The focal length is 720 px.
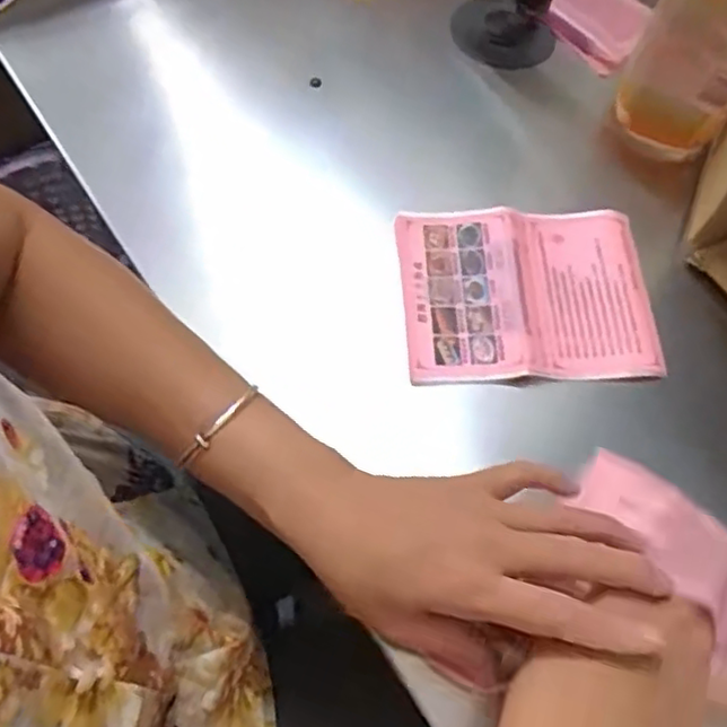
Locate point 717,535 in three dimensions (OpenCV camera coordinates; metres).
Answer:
(0.183, 0.089, 0.374)

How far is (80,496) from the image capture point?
30.8cm

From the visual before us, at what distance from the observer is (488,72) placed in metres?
0.56

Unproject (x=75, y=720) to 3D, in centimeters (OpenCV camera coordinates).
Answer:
(-10.5, 13.1, 26.4)

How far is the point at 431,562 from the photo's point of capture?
33.1cm

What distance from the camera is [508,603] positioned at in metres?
0.32

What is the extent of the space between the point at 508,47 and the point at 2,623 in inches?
20.90

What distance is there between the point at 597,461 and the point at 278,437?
0.18 metres

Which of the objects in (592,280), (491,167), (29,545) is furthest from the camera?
(491,167)

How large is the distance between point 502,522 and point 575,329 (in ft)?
0.52

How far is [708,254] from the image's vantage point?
0.47 meters

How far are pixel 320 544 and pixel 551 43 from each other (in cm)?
43.5

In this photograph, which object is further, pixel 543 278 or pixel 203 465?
pixel 543 278

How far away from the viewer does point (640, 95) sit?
1.653 ft

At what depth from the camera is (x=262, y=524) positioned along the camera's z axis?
0.36 meters

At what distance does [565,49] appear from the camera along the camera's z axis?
56.5cm

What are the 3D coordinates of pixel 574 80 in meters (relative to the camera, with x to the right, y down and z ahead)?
(0.163, -0.219, 0.559)

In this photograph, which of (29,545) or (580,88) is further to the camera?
(580,88)

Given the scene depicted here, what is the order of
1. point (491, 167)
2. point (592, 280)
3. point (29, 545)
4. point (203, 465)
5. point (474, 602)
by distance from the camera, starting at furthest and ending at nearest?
point (491, 167) > point (592, 280) > point (203, 465) > point (474, 602) > point (29, 545)

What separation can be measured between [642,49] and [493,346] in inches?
9.21

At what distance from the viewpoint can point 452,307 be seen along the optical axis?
17.78 inches

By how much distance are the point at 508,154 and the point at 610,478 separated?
0.839 feet

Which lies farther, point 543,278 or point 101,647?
point 543,278
